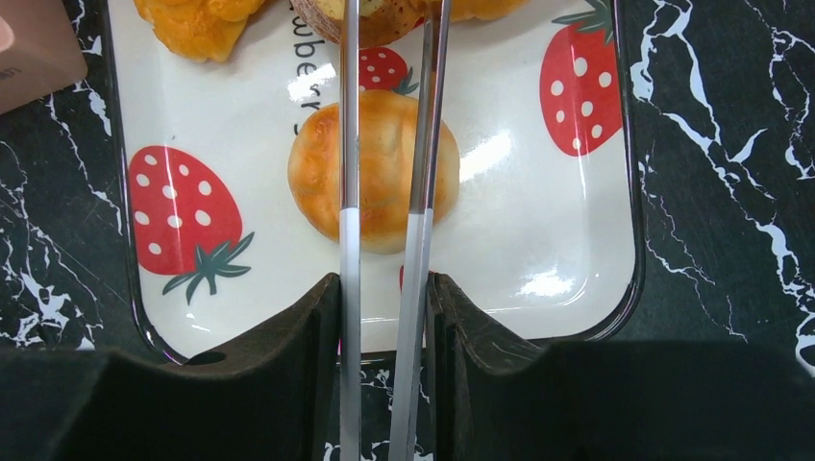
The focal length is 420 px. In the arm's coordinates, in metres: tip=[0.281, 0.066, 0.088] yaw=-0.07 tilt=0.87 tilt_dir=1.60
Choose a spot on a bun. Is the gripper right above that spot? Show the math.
Bun: at (388, 109)
Going straight down, the gripper lands at: (404, 265)
Error right in the image ≈ -0.002 m
Error up in the image ≈ 0.070 m
Image right, in the arm's axes = (cos(yaw), sin(yaw)) = (cos(-0.07), sin(-0.07)) = (0.998, -0.070)
Image up, in the arm's axes = (-sin(yaw), cos(yaw)) = (0.070, 0.998)
Move = error right × image right + error up × image up = -0.002 × (0.998, -0.070) + 0.070 × (0.070, 0.998) = (0.003, 0.070) m
New position = tip + move = (0.281, 0.066) + (0.003, 0.070) = (0.284, 0.136) m
Length of the move = √(0.003² + 0.070²) = 0.070 m
Lined up (within 0.02 m)? 0.070 ≥ 0.02, so no
